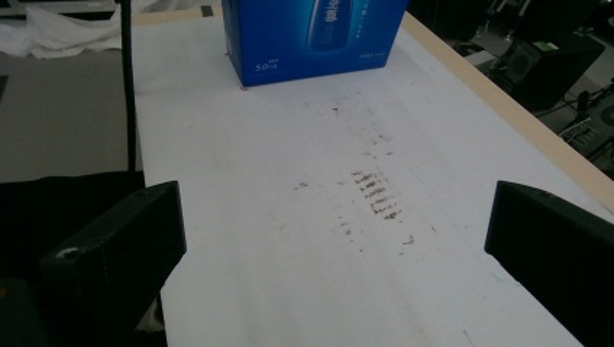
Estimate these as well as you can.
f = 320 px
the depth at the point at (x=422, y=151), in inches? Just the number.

16.4

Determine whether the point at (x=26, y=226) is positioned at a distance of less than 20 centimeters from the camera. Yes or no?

No

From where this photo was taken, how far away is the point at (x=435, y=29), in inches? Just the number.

74.7

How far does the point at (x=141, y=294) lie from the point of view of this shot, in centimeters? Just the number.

7.1

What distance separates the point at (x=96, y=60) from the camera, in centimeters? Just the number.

147.5

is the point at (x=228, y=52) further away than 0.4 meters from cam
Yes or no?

Yes

